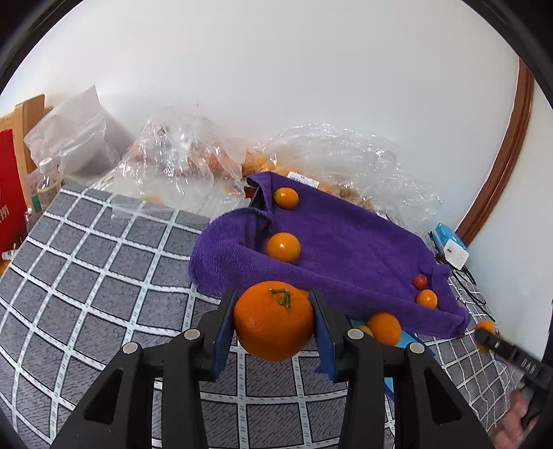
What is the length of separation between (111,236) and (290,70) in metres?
0.411

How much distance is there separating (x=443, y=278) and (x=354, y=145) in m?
0.312

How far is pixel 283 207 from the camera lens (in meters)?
0.309

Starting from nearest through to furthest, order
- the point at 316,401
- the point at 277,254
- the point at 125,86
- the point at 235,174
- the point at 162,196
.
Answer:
the point at 316,401 → the point at 277,254 → the point at 162,196 → the point at 235,174 → the point at 125,86

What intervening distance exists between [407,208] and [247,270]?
0.445 metres

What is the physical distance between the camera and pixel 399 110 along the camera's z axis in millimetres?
354

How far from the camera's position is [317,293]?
10.9 cm

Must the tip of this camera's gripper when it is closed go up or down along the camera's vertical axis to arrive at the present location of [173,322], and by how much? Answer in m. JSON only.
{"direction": "down", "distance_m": 0.026}

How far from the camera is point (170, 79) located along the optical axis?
1.033ft

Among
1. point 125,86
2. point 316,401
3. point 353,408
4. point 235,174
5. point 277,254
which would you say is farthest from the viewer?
point 125,86

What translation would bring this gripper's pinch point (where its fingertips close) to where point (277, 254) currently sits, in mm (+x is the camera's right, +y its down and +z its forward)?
(4, -21, 73)

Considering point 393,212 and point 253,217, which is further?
point 393,212

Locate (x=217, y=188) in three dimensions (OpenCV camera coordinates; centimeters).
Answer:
(-7.1, -6.5, 26.0)

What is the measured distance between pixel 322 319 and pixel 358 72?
1.530 feet

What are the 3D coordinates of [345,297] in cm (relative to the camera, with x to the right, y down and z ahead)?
(6.4, 5.2, 17.7)

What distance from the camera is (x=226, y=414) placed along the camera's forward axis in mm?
98

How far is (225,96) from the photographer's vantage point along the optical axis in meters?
0.352

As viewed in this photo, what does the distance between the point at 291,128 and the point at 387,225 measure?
249mm

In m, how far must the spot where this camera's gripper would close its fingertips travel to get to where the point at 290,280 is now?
0.042

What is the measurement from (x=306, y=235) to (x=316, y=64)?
34.6 centimetres

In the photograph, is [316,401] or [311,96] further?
[311,96]

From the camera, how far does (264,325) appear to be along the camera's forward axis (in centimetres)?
8.9

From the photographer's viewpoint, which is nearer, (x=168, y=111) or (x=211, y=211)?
(x=211, y=211)

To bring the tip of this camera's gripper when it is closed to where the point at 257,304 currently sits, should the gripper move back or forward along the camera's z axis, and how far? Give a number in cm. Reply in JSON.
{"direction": "back", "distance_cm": 3.5}

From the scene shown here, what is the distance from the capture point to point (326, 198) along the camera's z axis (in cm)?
34.0

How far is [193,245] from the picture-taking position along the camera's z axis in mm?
200

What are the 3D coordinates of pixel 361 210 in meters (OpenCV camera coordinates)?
(0.154, -0.051, 0.346)
